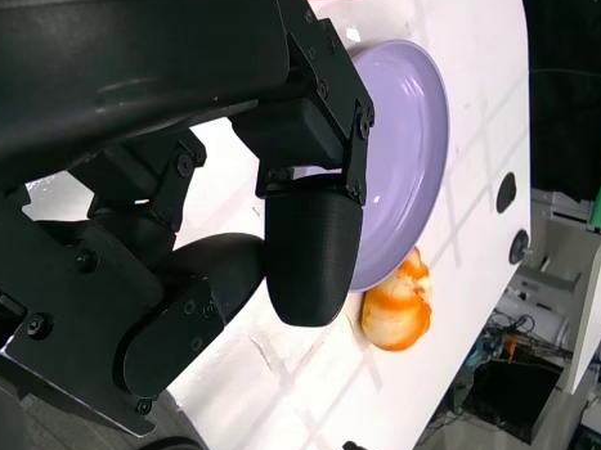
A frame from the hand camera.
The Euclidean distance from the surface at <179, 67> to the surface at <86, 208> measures 199 mm.
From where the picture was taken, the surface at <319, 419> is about 491 mm away.
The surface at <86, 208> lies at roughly 250 mm from the camera.
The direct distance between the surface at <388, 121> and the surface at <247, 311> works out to 193 mm.
